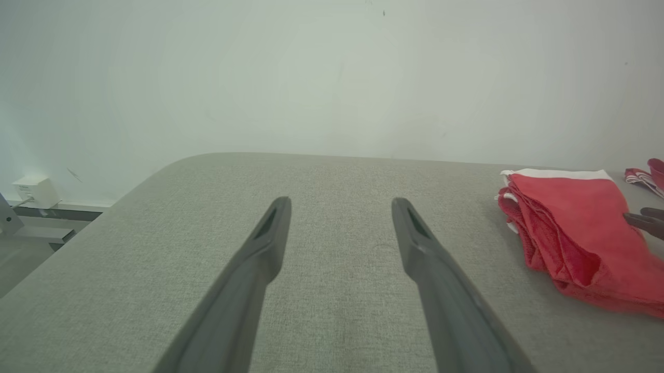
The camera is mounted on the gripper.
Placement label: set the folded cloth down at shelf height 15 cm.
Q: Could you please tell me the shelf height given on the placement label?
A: 15 cm
Q: What margin of depth does the surface at (205,263) have over the surface at (402,323)?
A: The surface at (205,263) is farther by 4.4 centimetres.
Q: how far away is the garment at (570,228) from the camera in this shot
A: It's about 21.7 centimetres away.
Q: distance the garment at (570,228) and the surface at (252,129)
A: Around 61.8 centimetres, point to point.
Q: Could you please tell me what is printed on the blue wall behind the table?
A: The wall behind the table is actually white, and no print is visible on it.
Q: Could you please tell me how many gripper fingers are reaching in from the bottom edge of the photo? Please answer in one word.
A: Two
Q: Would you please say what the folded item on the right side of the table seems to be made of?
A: It seems to be made of soft fabric.
